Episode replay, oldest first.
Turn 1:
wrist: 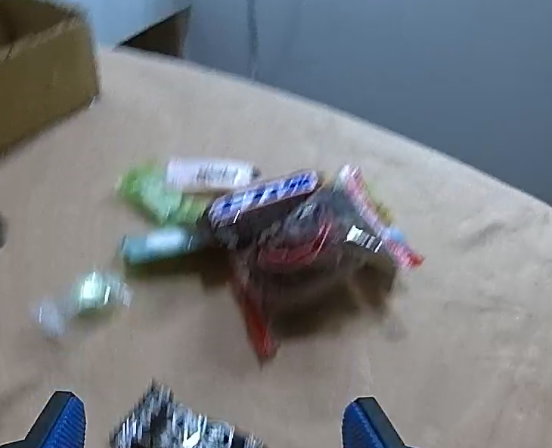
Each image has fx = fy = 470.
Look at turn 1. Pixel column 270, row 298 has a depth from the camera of 179 mm.
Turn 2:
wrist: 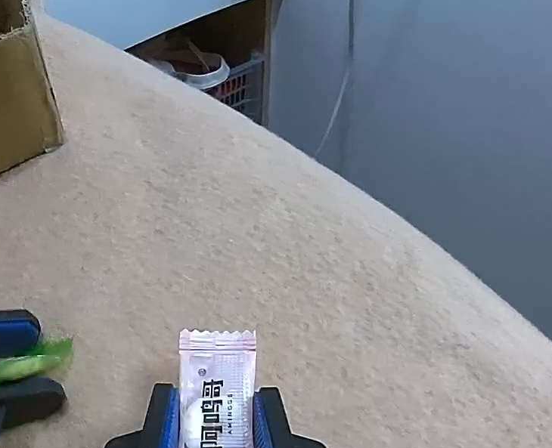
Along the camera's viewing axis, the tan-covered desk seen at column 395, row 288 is 160 mm out.
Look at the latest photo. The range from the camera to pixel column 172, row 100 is 217 mm.
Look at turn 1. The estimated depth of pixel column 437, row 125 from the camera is 679 mm.
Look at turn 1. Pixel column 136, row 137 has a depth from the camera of 270 mm.
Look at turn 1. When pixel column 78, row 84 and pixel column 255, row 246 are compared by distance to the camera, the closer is pixel column 255, row 246.
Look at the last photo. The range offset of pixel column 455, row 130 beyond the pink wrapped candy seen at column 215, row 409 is 451 mm.
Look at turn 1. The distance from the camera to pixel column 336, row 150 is 276 mm.
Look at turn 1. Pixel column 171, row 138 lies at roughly 271 mm from the camera.
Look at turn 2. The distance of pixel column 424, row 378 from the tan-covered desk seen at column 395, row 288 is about 34 mm.
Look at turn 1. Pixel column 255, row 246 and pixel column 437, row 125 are 583 mm apart.
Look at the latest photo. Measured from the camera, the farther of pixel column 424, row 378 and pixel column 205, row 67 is pixel column 205, row 67.
